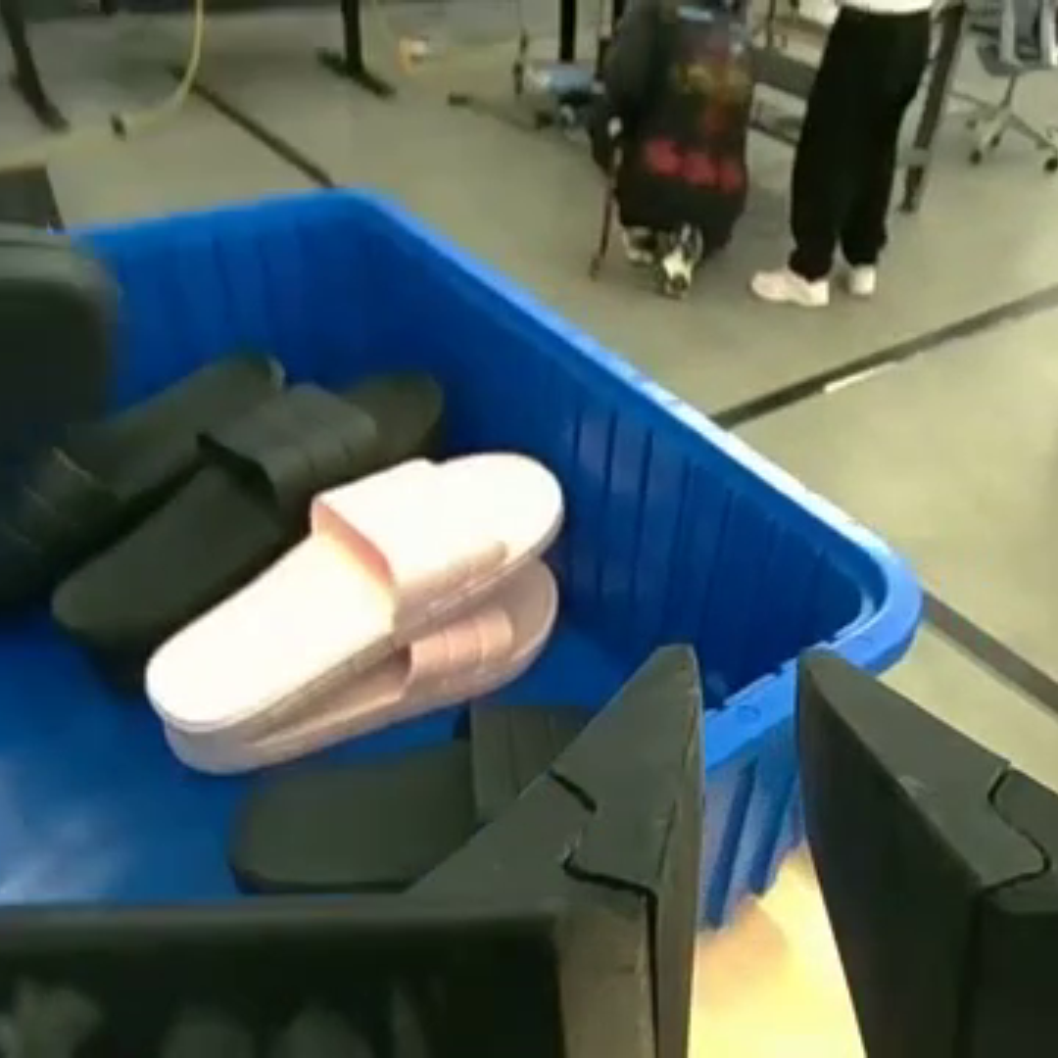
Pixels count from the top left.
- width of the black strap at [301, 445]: 8.0 cm.
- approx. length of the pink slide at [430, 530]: 24.9 cm.
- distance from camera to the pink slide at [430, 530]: 54.3 cm.
